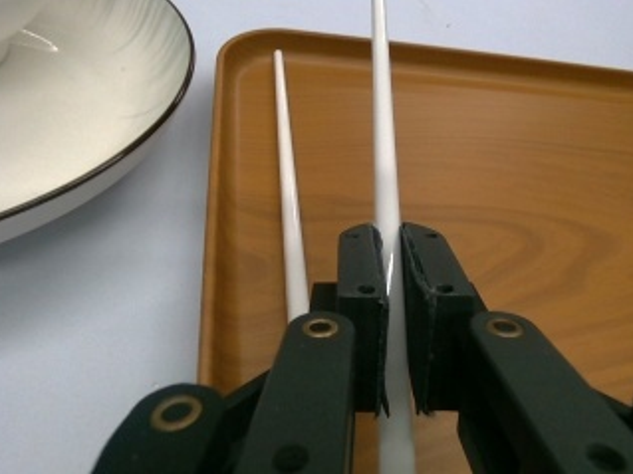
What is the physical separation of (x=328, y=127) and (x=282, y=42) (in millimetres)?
60

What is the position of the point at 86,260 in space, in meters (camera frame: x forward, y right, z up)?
(0.131, -0.068, -0.007)

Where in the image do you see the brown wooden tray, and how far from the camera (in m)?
(566, 197), 0.180 m

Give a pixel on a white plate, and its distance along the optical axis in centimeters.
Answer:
[44, 147], 14.8 centimeters

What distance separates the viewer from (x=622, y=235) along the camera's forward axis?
170 mm

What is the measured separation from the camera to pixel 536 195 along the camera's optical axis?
17.8 cm

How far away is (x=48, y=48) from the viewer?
0.592 feet

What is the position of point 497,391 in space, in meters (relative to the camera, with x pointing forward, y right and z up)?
(0.059, 0.025, -0.022)

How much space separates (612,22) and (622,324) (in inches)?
12.69

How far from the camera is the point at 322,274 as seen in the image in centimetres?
13.6

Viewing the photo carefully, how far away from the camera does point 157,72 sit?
0.169 meters

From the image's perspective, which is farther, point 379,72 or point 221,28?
point 221,28

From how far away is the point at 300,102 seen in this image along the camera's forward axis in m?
0.193

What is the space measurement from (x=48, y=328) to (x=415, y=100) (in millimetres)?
177

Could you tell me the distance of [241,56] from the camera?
201 millimetres

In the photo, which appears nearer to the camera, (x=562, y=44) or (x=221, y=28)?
(x=221, y=28)

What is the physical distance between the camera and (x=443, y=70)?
9.08 inches

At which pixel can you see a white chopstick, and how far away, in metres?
(383, 147), 0.140 metres

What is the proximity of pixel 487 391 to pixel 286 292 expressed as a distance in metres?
0.075

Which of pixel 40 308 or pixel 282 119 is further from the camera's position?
pixel 282 119
